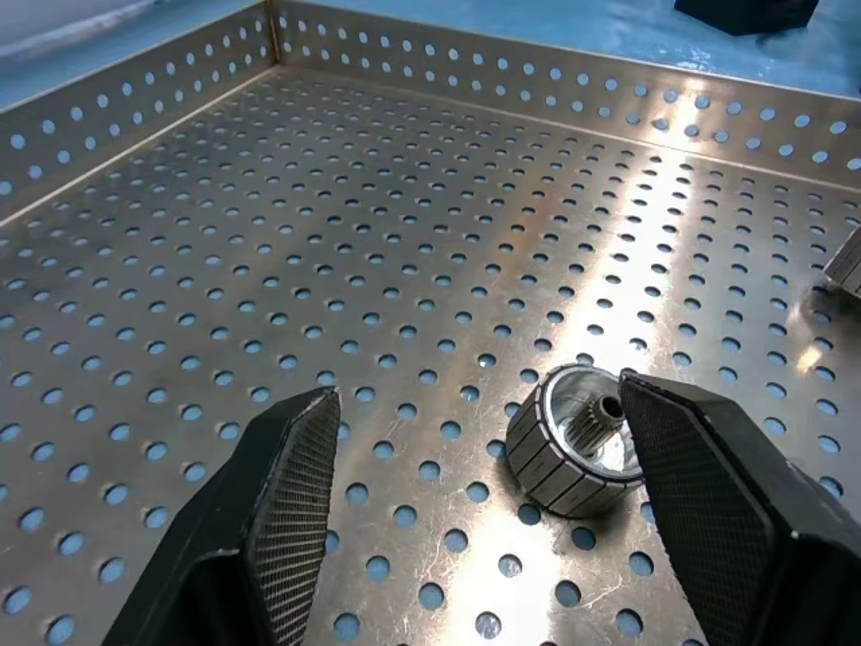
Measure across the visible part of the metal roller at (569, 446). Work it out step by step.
Actual size ~ 4.3 cm
Edge pixels: (550, 372), (588, 516)
Size in the image = sqrt((588 - 550)**2 + (516 - 372)**2) = 149 px
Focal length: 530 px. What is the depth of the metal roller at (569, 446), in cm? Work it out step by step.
Depth = focal length * actual size / size in the image = 530 * 4.3 / 149 = 15.3 cm
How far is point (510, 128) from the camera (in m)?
0.319
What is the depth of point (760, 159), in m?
0.291
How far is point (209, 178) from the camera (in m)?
0.283
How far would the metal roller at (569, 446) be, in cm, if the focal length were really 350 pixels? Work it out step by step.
Depth = focal length * actual size / size in the image = 350 * 4.3 / 149 = 10.1 cm
